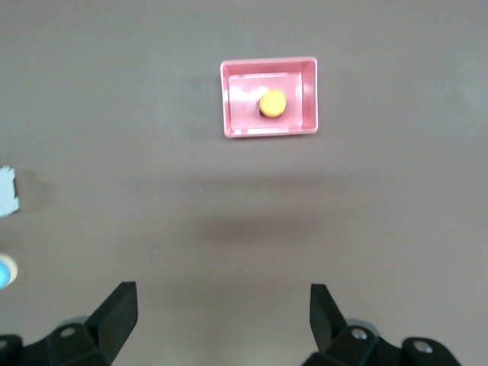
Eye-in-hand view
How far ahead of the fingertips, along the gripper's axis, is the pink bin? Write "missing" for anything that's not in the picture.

35.2 cm

